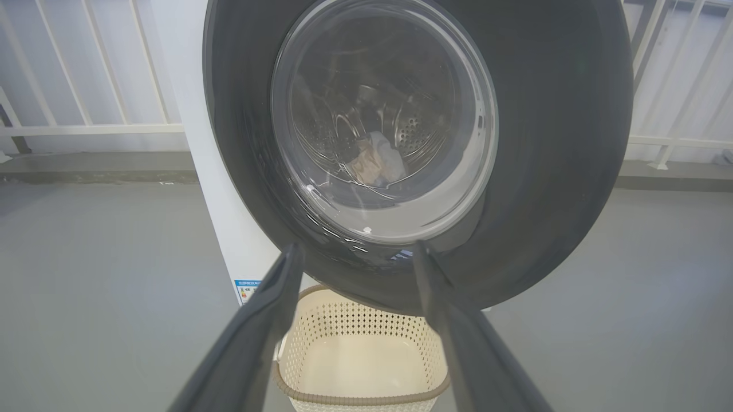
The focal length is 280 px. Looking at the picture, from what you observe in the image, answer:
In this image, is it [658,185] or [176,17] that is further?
[658,185]

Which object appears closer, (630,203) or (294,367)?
(294,367)

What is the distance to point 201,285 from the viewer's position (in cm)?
69.7

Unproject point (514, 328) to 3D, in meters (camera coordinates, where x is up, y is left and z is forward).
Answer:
(-0.282, -0.324, 0.605)

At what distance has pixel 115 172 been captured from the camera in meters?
1.02

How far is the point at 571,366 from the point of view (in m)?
0.53

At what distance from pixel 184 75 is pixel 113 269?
64.7 centimetres

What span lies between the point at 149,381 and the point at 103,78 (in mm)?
967

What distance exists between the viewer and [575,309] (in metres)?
0.65

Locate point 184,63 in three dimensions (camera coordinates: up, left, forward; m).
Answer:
(0.179, 0.239, 0.362)

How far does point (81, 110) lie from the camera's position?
3.095 feet

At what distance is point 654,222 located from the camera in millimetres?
986

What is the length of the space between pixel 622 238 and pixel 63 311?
157.7 centimetres

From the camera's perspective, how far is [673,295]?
677 millimetres

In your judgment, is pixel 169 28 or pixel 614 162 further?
pixel 169 28

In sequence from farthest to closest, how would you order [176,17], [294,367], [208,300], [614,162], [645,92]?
[645,92], [208,300], [294,367], [176,17], [614,162]

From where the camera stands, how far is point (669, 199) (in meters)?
1.12

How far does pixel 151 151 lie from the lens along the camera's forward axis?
3.615 ft

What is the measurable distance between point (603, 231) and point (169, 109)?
1555mm

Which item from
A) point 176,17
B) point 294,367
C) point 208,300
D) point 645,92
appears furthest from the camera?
point 645,92

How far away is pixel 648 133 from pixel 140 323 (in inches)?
72.28

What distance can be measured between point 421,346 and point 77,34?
132.3 cm

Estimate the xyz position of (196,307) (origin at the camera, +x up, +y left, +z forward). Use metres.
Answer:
(-0.252, 0.393, 0.642)
